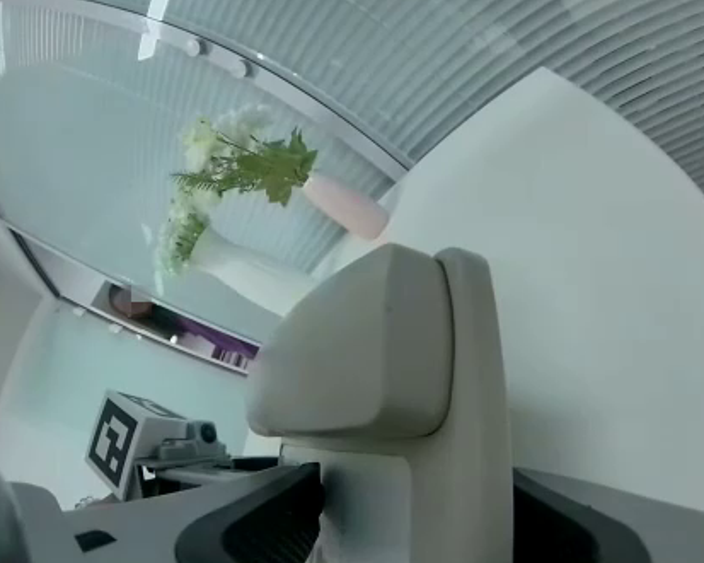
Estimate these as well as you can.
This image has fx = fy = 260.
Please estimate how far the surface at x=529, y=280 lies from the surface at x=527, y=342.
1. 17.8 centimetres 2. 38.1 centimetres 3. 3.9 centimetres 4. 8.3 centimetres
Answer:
3
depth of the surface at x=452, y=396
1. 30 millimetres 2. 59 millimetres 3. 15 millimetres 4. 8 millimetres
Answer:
2
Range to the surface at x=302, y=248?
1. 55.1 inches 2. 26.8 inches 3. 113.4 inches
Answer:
2
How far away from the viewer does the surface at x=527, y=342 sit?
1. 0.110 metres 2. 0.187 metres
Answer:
1
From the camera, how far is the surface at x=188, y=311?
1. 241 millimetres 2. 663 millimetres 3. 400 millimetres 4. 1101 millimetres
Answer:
4
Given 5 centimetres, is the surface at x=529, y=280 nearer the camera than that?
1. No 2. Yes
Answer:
1
